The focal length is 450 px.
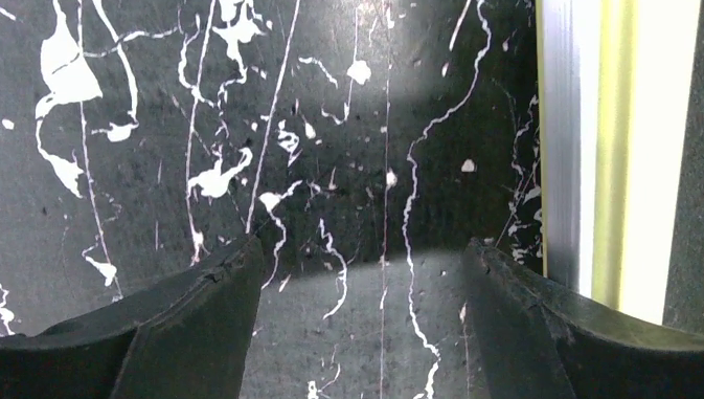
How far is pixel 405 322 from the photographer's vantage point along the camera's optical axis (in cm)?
17.4

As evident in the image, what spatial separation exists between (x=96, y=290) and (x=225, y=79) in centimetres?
8.2

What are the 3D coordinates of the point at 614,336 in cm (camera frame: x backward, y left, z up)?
(-6.8, -4.0, -2.1)

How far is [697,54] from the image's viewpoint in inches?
5.37

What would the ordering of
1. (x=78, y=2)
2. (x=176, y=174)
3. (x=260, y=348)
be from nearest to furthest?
(x=78, y=2)
(x=176, y=174)
(x=260, y=348)

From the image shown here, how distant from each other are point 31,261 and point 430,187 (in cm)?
12.9

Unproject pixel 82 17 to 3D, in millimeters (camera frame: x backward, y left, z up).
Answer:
(-119, 71, 48)

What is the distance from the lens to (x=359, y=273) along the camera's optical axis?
0.162m

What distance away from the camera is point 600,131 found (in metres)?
0.092

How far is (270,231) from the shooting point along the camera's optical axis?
151mm

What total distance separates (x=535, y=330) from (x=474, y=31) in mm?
90

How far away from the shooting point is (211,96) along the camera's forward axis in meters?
0.131

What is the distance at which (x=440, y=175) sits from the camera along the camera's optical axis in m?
0.151

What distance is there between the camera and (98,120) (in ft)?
0.425

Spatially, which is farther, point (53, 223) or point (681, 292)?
point (681, 292)

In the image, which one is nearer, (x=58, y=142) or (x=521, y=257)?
(x=58, y=142)

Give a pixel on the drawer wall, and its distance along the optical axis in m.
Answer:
(603, 124), 0.092 m

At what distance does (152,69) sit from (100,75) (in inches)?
0.54
